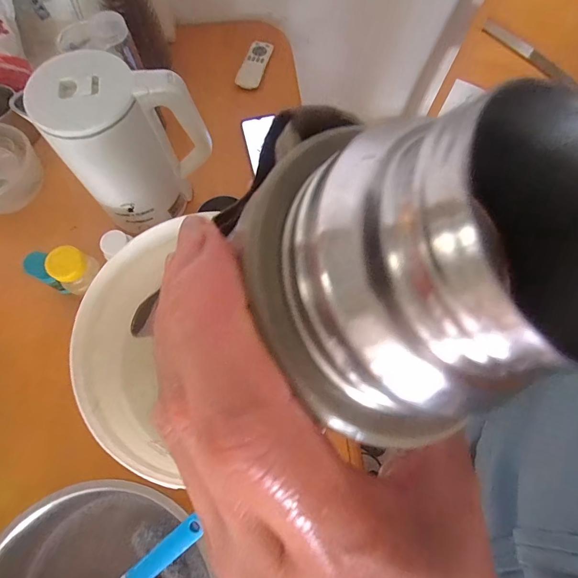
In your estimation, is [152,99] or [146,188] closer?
[152,99]

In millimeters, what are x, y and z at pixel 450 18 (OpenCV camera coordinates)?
(391, -653, 914)

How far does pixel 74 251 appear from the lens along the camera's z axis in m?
0.543

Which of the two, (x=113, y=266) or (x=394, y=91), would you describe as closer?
(x=113, y=266)

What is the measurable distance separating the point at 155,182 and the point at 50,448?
0.442 m

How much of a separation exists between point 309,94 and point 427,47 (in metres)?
0.365

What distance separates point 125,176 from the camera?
53.1 centimetres

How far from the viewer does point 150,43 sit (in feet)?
2.438

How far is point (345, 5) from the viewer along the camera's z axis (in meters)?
0.954

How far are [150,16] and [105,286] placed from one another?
615 mm

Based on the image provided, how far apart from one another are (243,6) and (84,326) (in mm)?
974

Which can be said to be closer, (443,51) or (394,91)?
(443,51)

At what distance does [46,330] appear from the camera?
650 millimetres

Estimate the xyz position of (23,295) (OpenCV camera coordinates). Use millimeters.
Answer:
(-462, 12, 659)

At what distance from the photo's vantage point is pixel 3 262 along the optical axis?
0.682m

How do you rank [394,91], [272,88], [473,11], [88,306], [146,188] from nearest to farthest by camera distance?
[88,306], [146,188], [272,88], [473,11], [394,91]

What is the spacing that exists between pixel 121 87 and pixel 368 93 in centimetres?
99.6

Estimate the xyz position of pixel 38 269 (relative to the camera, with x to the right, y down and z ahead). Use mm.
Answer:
(-369, -29, 558)

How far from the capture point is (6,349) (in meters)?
0.608

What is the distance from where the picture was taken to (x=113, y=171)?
511mm

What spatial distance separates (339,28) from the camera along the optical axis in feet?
3.375

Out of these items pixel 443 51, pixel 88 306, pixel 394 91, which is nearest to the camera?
pixel 88 306

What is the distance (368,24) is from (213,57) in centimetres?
48.6
